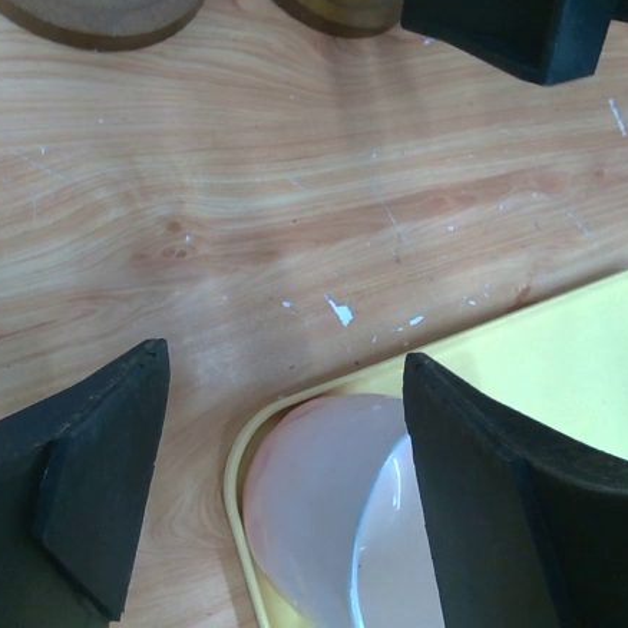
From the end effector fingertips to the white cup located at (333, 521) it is five centimetres.
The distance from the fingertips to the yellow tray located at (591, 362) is twenty-five centimetres.
